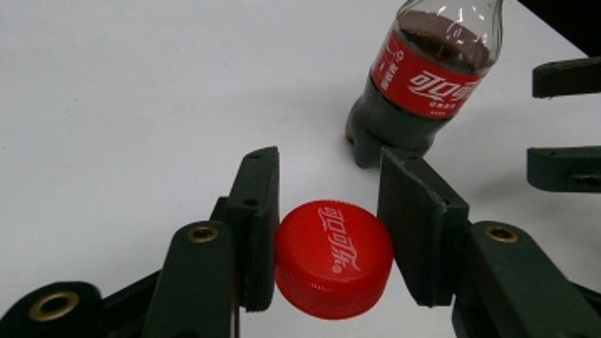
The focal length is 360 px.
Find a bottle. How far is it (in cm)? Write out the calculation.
Position in the image: (439, 54)
Edges: (384, 43), (475, 86)
Span in the image = sqrt((475 - 384)^2 + (86 - 43)^2) = 101 px
Actual span: about 5.7 cm
Distance from the camera = focal length * actual span / span in the image = 360 * 5.7 / 101 = 20.3 cm
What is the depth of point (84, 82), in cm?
25.5
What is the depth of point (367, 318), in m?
0.205
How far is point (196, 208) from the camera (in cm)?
21.9
